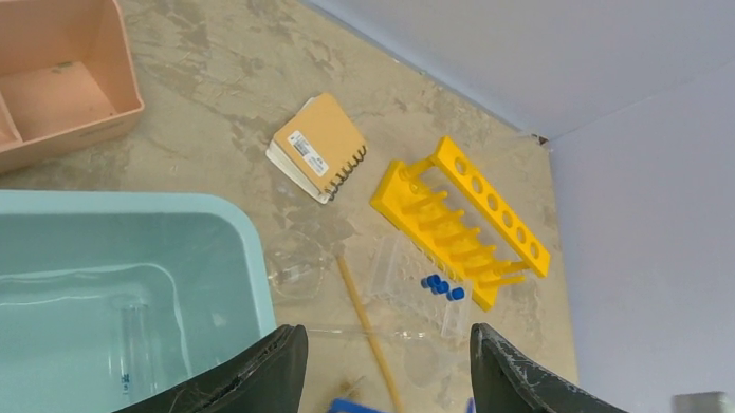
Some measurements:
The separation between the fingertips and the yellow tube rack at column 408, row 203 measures 16.7 in.
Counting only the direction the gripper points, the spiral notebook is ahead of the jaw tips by 13.1 in.
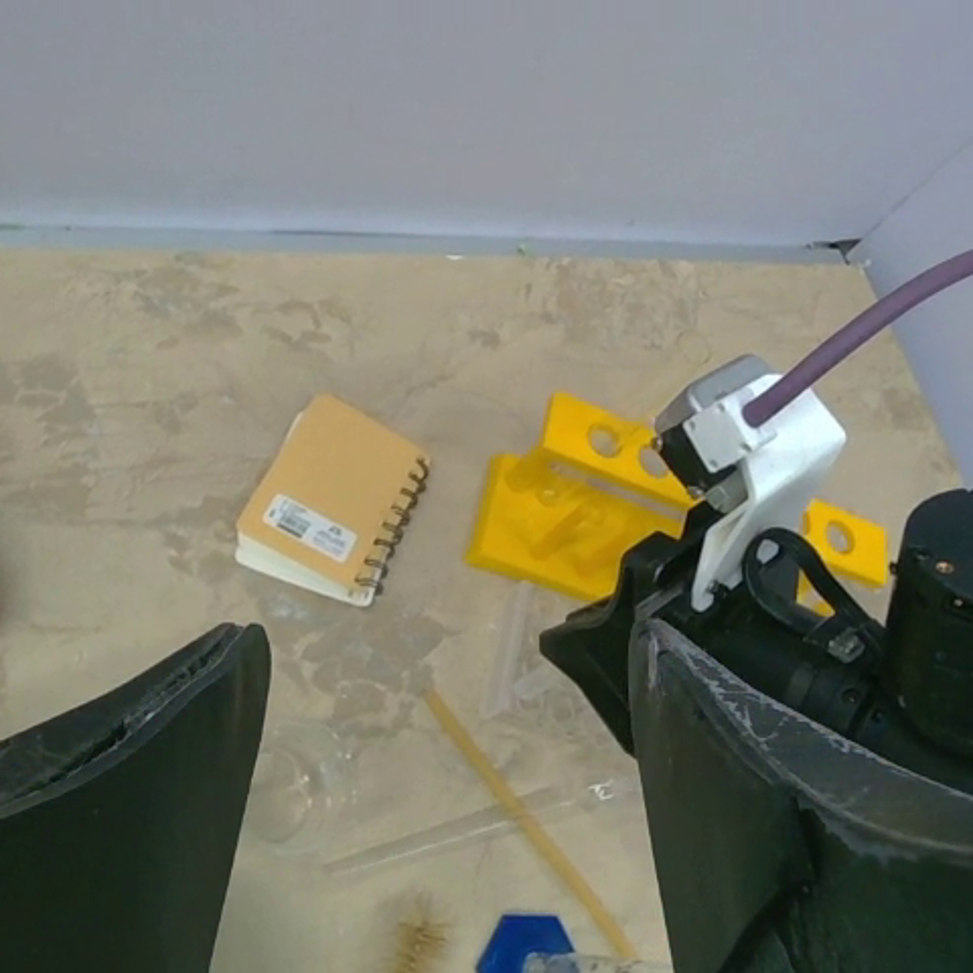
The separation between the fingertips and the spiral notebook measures 14.0 in.
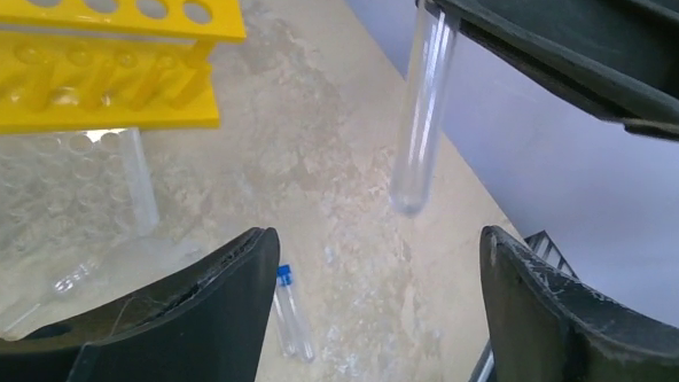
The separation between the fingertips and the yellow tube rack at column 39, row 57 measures 13.3 in.
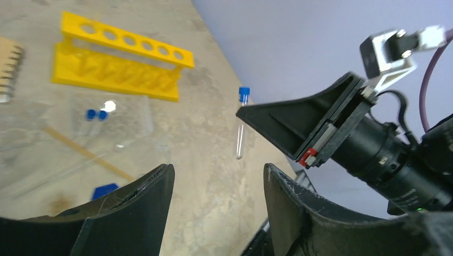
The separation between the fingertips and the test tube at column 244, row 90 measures 5.4 in.
